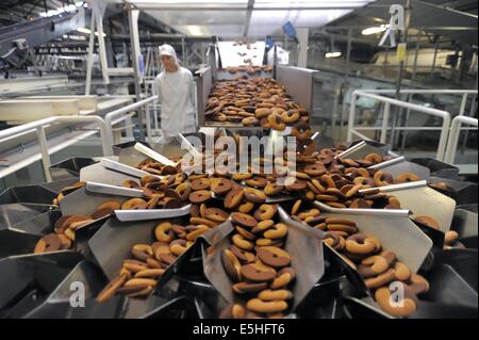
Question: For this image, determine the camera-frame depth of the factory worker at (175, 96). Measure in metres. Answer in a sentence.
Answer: It's 3.80 m away.

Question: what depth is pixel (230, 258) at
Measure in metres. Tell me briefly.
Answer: Estimated at 1.51 m.

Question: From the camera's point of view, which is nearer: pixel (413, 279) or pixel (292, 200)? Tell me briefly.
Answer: Should be pixel (413, 279).

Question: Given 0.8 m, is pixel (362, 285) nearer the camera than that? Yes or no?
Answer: No.

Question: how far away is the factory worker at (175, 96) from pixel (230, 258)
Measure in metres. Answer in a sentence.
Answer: The distance is about 2.66 m.

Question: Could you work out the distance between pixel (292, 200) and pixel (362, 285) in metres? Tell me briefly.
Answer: About 0.55 m apart.

